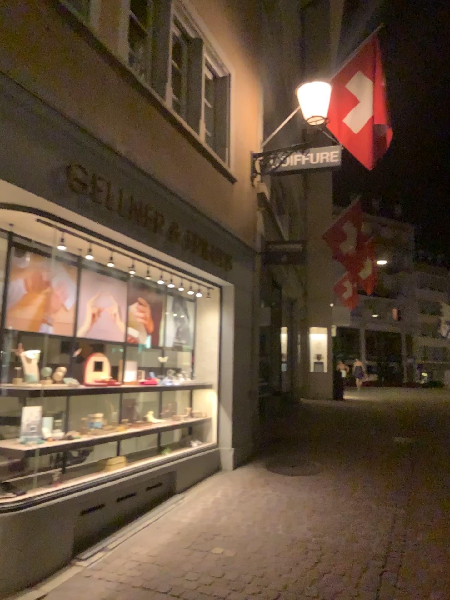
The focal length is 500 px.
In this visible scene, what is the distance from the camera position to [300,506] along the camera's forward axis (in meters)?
4.66

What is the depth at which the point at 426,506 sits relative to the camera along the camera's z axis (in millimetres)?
4617

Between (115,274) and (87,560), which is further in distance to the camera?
(115,274)

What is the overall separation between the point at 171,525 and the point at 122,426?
40.2 inches

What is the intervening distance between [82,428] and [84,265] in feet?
4.76

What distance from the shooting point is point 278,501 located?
477 centimetres

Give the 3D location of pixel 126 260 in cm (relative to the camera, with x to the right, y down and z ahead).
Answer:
(-89, -30, 460)

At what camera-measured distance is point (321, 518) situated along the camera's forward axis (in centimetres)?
438

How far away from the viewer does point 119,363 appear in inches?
196

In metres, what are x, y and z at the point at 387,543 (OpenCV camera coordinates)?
(1.24, 1.91, 3.85)

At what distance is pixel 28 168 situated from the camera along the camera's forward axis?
10.4ft

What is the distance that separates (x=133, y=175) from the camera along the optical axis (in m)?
4.28

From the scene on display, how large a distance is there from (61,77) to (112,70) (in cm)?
72

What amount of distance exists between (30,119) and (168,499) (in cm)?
363

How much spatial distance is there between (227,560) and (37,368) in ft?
6.49

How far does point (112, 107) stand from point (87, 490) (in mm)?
3016

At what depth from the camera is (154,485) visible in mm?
4809

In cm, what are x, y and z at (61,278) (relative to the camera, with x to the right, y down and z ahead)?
(-137, -12, 424)

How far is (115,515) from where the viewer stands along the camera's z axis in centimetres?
424
